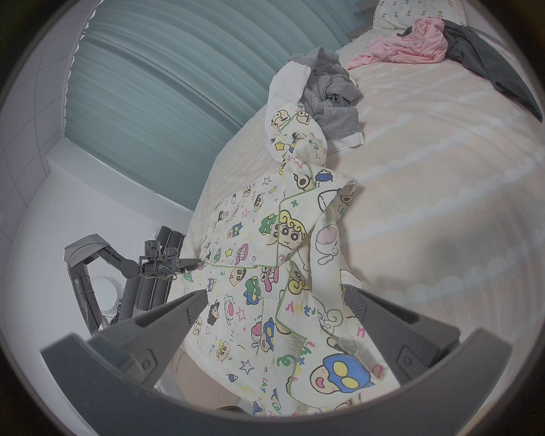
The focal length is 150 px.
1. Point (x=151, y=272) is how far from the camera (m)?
I'd say 0.35 metres.
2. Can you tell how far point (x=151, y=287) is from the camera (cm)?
Point (x=151, y=287) sits about 145 centimetres away.
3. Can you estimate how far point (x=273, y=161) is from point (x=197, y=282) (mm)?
The distance is about 420 millimetres.
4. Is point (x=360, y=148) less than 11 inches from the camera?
Yes.
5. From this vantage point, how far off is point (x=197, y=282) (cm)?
Somewhere near 39 centimetres.
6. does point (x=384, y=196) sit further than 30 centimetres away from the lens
No.
